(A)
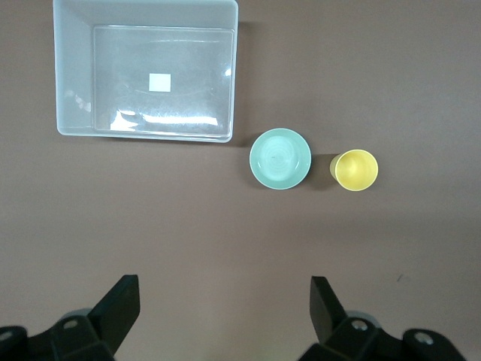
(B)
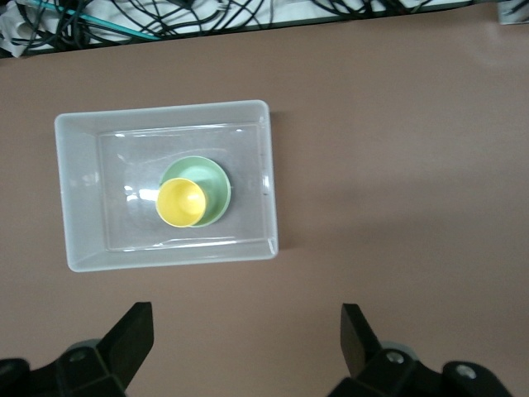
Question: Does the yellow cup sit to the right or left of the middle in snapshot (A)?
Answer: right

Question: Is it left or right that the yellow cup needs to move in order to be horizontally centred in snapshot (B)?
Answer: right

